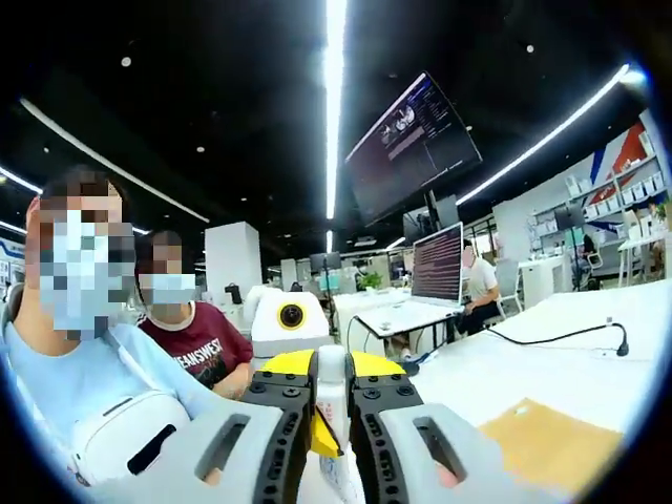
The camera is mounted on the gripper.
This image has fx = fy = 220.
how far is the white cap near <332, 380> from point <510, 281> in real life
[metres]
2.57 metres.
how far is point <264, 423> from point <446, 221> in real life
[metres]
2.00 metres.
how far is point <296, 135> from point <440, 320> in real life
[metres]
2.64 metres.
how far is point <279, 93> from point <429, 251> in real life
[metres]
2.10 metres.
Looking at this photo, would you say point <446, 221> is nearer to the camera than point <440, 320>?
No.
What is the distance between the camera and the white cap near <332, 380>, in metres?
0.10 metres.
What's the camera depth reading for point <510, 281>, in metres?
1.81 metres.
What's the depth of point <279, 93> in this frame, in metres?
1.78 metres.
